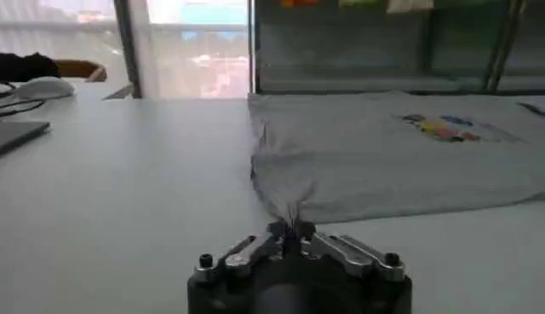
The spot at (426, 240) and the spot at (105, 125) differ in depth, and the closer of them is the spot at (426, 240).
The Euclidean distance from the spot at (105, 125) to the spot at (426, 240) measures 464 millimeters.
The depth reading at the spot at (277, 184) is 284 millimeters.
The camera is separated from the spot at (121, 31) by 1551 millimeters.
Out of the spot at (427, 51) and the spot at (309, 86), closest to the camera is the spot at (309, 86).
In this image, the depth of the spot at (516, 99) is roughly 674 millimeters.
